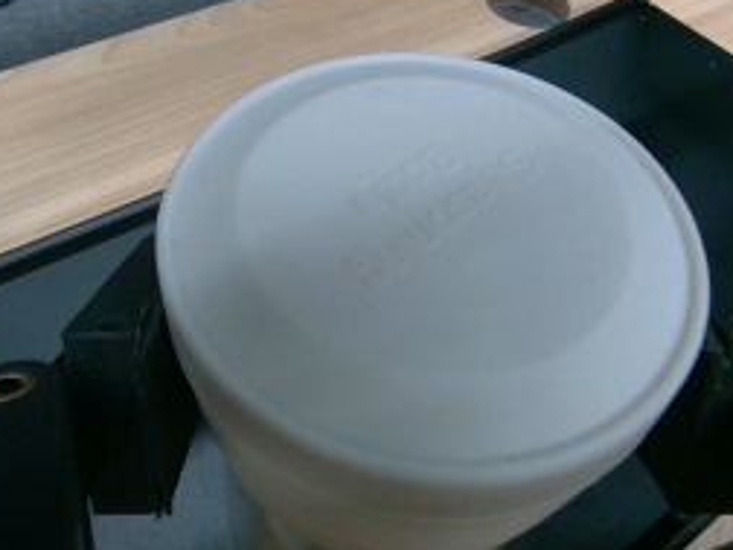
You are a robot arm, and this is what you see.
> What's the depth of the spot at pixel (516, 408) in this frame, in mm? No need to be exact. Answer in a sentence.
The camera sees the spot at pixel (516, 408) at a depth of 62 millimetres.
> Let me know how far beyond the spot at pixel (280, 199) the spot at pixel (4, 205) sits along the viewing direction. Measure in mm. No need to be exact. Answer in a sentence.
Relative to the spot at pixel (280, 199), the spot at pixel (4, 205) is further back by 187 millimetres.
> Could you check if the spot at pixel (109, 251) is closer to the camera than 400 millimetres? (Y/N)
Y
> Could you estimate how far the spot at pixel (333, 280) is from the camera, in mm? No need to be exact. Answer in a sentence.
The distance from the camera to the spot at pixel (333, 280) is 68 millimetres.
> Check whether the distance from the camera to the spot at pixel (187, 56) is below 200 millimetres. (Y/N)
N
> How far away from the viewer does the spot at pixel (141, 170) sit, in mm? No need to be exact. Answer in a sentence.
The camera is separated from the spot at pixel (141, 170) by 276 millimetres.
